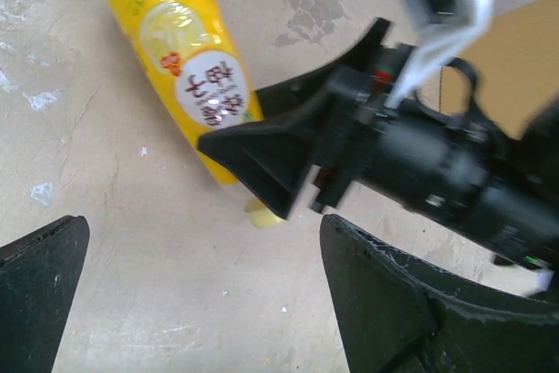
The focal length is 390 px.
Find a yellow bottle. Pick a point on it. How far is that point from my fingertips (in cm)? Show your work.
Where the fingertips would meet: pixel (202, 222), depth ≈ 14.8 cm
Yellow bottle: pixel (164, 6), depth ≈ 23.7 cm
Ahead = object depth - fingertip depth = 23.7 - 14.8 = 8.9 cm
Right of the fingertips ≈ -2.8 cm
Down from the fingertips ≈ -11.6 cm
Distance = √(ahead² + right² + down²) = √(8.9² + (-2.8)² + (-11.6)²) = 14.9 cm
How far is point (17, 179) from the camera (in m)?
0.284
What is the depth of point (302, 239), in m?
0.409
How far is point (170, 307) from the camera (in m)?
0.334
